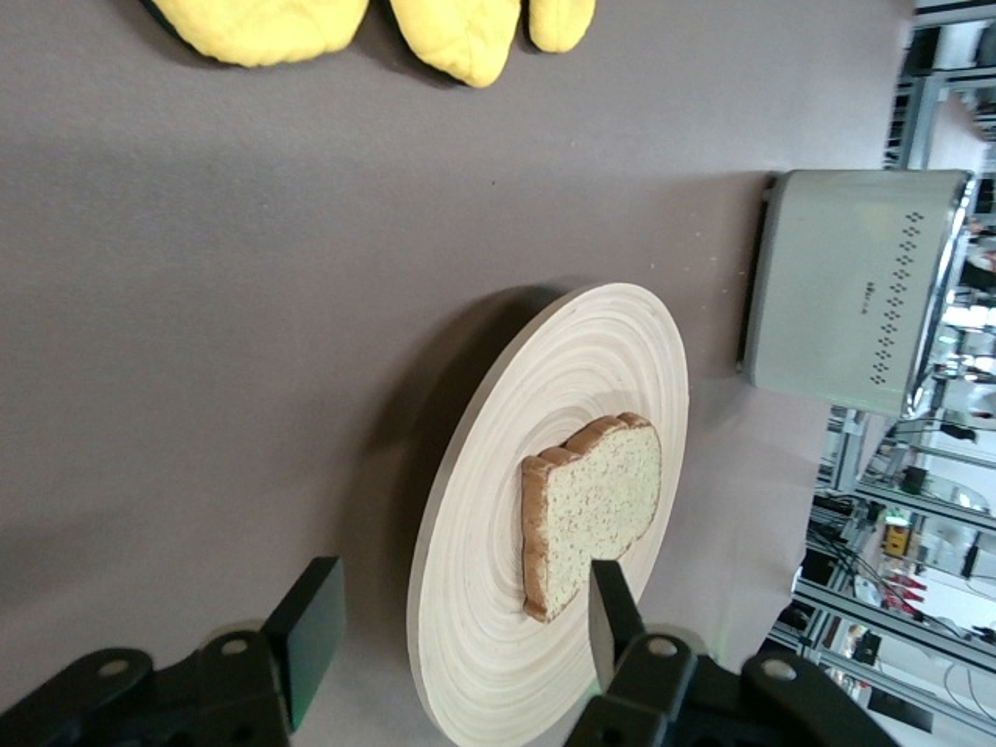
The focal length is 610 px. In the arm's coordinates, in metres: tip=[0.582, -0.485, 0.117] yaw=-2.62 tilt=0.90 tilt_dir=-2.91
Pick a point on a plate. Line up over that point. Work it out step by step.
Plate: at (500, 673)
Going straight down, the gripper lands at: (240, 481)
Gap right in the image ≈ 0.125 m
Gap up in the image ≈ -0.176 m
Image right, in the arm's axes = (cos(yaw), sin(yaw)) = (cos(-2.62), sin(-2.62)) = (-0.867, -0.498)
Image up, in the arm's axes = (-sin(yaw), cos(yaw)) = (0.498, -0.867)
Move = gap right × image right + gap up × image up = 0.125 × (-0.867, -0.498) + (-0.176) × (0.498, -0.867) = (-0.196, 0.090) m
New position = tip + move = (0.582, -0.485) + (-0.196, 0.090) = (0.386, -0.395) m
Length of the move = √((-0.196)² + 0.090²) = 0.216 m
Lined up before the move (within 0.02 m)? 0.216 ≥ 0.02, so no
